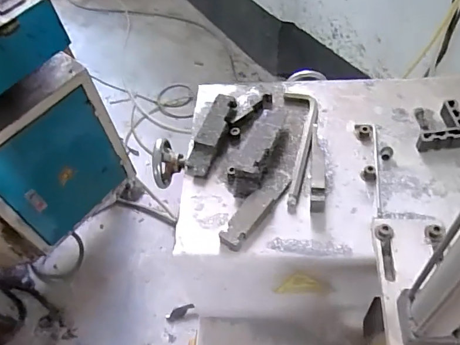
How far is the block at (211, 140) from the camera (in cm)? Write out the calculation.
Edge pixels: (227, 95), (192, 176)
True size ≈ 10.9 cm
Size in the image = √((227 − 192)² + (176 − 95)²) = 88 px
Focal length ≈ 430 px
Depth = focal length × true size / size in the image = 430 × 10.9 / 88 = 53.3 cm
